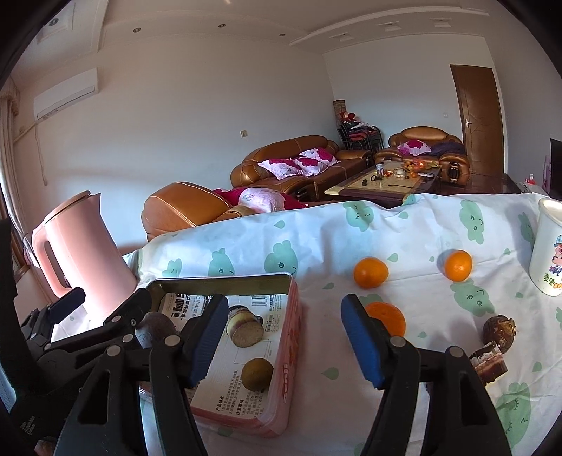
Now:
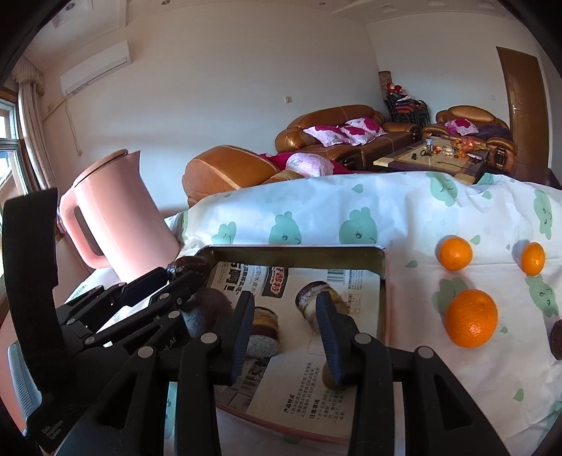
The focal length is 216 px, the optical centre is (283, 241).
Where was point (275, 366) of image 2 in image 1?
[209, 373]
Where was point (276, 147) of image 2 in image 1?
[232, 181]
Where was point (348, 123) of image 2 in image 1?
[301, 154]
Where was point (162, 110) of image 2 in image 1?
[124, 144]
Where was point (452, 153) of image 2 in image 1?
[403, 174]
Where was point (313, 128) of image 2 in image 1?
[267, 161]
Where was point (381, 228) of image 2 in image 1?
[300, 257]
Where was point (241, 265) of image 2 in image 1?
[184, 295]
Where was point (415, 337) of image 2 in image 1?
[325, 348]
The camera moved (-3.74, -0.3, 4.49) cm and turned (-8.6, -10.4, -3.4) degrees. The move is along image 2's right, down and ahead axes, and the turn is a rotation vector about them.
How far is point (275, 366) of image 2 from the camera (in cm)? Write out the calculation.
In image 1: (209, 373)
Lens distortion: too large to triangulate
Estimated depth ≈ 15.0 cm
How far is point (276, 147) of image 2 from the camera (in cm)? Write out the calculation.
In image 1: (232, 181)
Lens distortion: too large to triangulate
Estimated depth ≈ 246.8 cm
